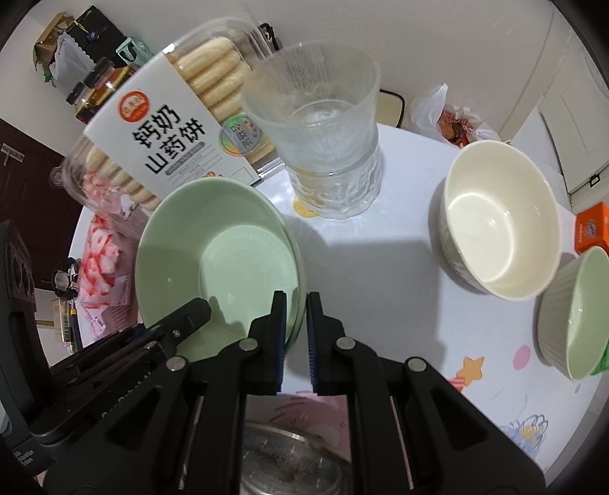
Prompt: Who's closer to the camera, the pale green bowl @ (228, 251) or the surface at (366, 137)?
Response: the surface at (366, 137)

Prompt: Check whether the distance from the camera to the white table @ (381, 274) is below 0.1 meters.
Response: no

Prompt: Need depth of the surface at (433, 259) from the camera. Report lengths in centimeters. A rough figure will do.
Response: 16 centimeters

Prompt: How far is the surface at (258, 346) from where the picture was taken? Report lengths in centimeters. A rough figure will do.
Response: 8 centimeters

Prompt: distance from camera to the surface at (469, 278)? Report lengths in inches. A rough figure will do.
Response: 5 inches

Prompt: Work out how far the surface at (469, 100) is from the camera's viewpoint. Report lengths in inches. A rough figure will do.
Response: 21 inches

